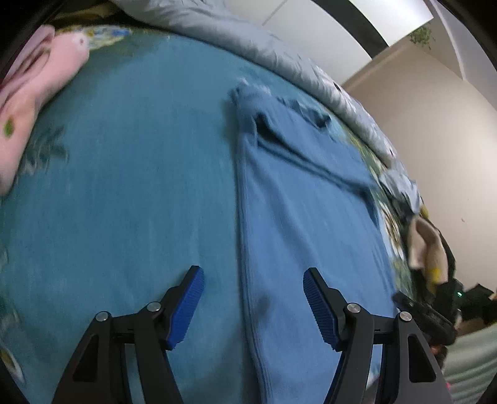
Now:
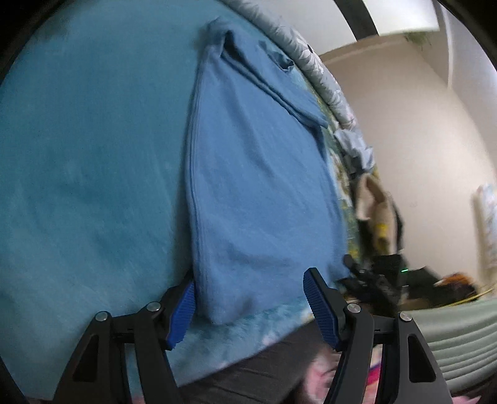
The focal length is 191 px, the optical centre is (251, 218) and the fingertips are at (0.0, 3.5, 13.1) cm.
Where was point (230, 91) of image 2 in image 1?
[276, 199]
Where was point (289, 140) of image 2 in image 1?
[343, 226]
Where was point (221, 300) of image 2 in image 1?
out of view
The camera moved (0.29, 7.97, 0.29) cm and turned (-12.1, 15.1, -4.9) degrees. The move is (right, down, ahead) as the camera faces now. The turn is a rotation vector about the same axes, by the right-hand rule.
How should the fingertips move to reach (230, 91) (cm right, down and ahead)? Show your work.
Same point in image 1: (276, 199)
Lens distortion: too large to triangulate
Depth by eye: about 17.2 cm
Right of the camera: about -2.2 cm
Down from the camera: about -13.7 cm
From the fingertips = (right, down, depth) - fingertips = (-2.2, -13.7, 17.2) - (0.0, 3.5, 13.1) = (-2.2, -17.2, 4.1) cm
Between the fingers? no
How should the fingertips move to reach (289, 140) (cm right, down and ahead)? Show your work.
Same point in image 1: (343, 226)
Lens distortion: too large to triangulate
Depth by eye: about 25.7 cm
Right of the camera: about 5.5 cm
Down from the camera: about -11.4 cm
From the fingertips = (right, down, depth) - fingertips = (5.5, -11.4, 25.7) - (0.0, 3.5, 13.1) = (5.5, -14.9, 12.6) cm
Between the fingers? no
